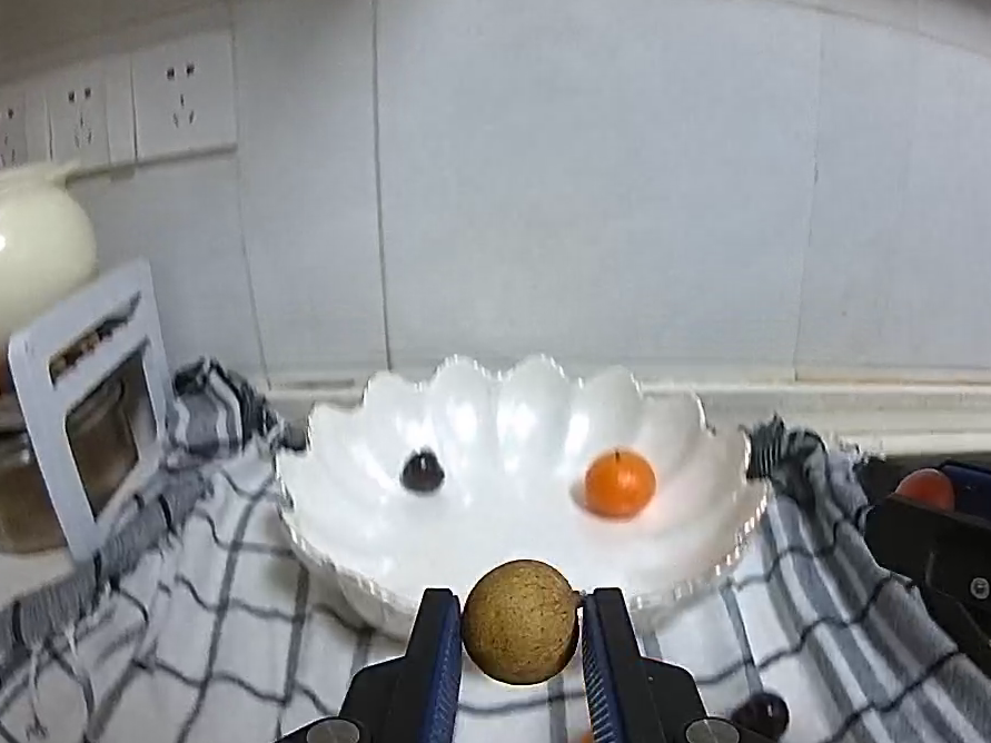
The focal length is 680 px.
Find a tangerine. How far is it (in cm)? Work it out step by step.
Pixel: (621, 485)
Opposite edges: (584, 483), (655, 483)
Size in pixels = 655 - 584 = 71 px
True size ≈ 4.6 cm
Depth = focal length · true size / size in pixels = 680 · 4.6 / 71 = 44.1 cm
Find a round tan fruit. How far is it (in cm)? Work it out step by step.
Pixel: (521, 621)
Opposite edges: (516, 686), (524, 559)
Size in pixels = √((524 - 516)² + (686 - 559)²) = 127 px
True size ≈ 2.3 cm
Depth = focal length · true size / size in pixels = 680 · 2.3 / 127 = 12.3 cm
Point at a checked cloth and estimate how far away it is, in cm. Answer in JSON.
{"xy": [85, 680], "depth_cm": 29.7}
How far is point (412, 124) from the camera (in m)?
0.451
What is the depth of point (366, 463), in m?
0.451
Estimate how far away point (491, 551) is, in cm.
41.7
